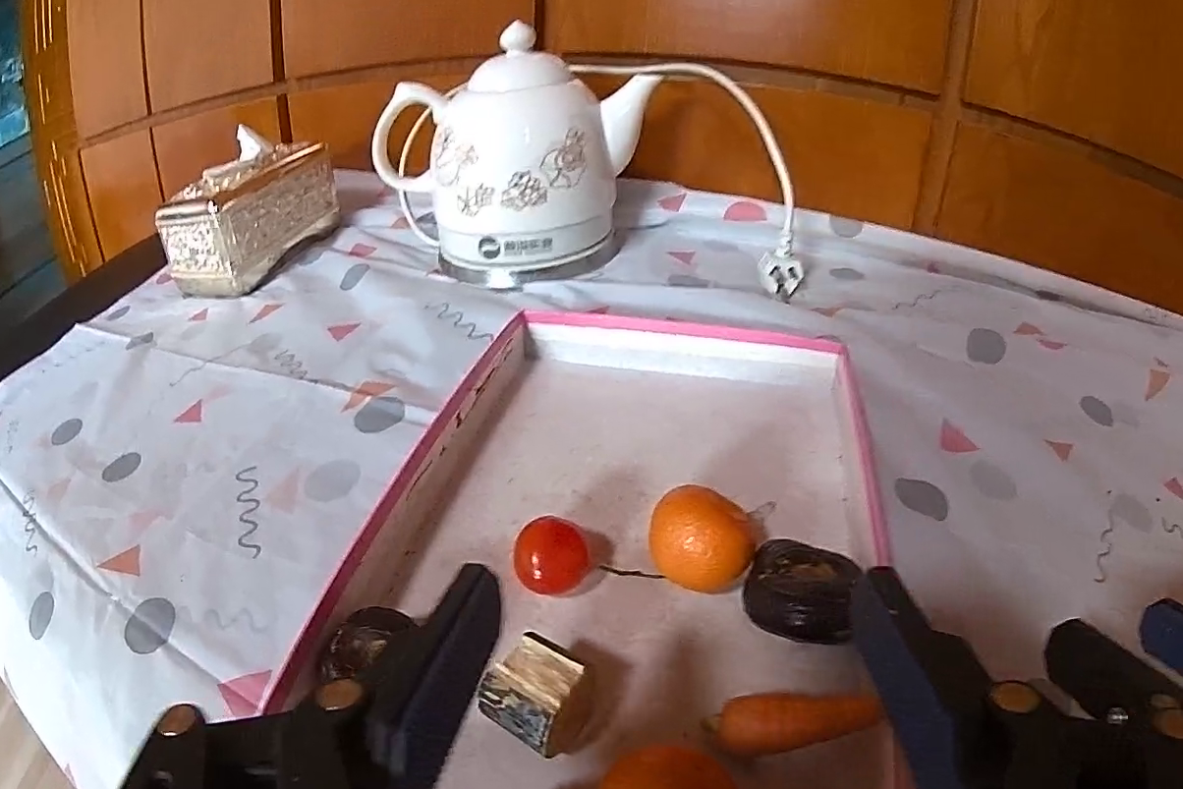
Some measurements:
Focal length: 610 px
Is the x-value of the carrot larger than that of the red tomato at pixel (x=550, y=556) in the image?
yes
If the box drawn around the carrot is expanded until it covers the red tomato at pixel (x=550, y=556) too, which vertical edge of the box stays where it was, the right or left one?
right
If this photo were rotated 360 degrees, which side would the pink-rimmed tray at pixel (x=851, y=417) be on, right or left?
right
